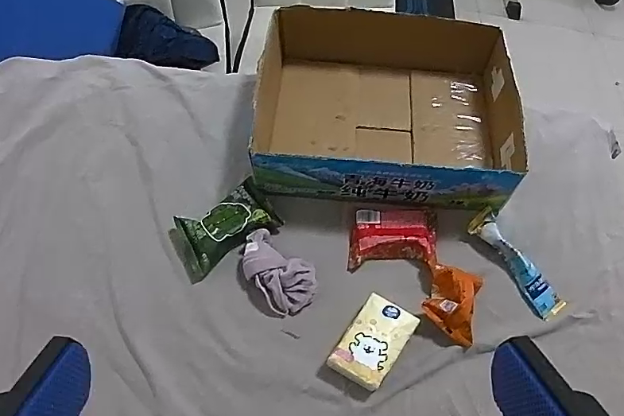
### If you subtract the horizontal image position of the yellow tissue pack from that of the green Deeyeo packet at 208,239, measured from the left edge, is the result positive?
no

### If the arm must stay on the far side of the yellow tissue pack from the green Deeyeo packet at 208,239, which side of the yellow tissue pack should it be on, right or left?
right

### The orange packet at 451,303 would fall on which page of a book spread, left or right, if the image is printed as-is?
right

